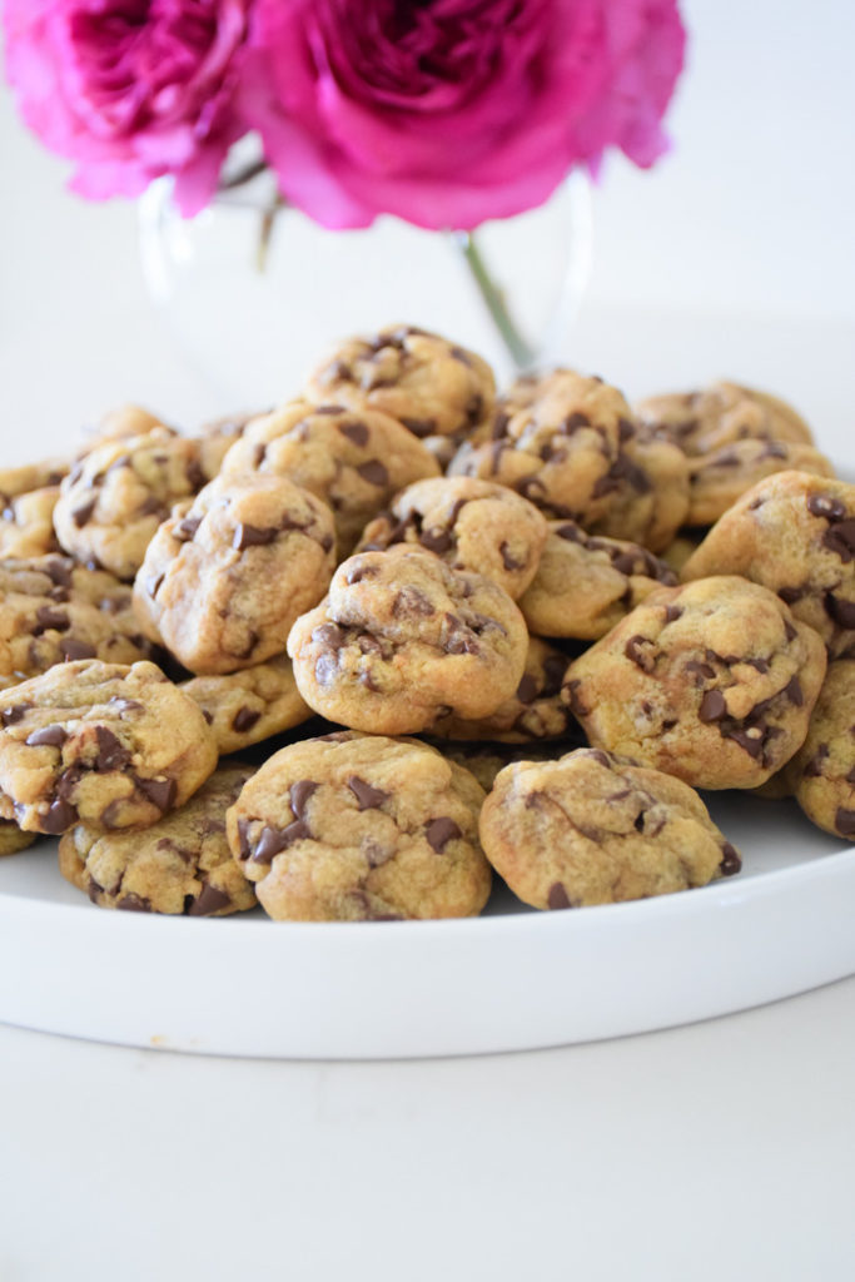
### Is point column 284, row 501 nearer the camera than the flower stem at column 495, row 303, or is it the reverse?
When point column 284, row 501 and the flower stem at column 495, row 303 are compared by distance to the camera, the closer is point column 284, row 501.

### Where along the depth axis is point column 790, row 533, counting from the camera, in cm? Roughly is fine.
The z-distance from the camera to point column 790, row 533 is 40 centimetres.

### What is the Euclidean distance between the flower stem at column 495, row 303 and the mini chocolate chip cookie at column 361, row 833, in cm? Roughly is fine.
The flower stem at column 495, row 303 and the mini chocolate chip cookie at column 361, row 833 sit about 23 centimetres from each other.

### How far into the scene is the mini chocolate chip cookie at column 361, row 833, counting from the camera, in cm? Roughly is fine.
From the lens, the mini chocolate chip cookie at column 361, row 833 is about 36 centimetres away.

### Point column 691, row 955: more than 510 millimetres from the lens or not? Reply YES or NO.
NO

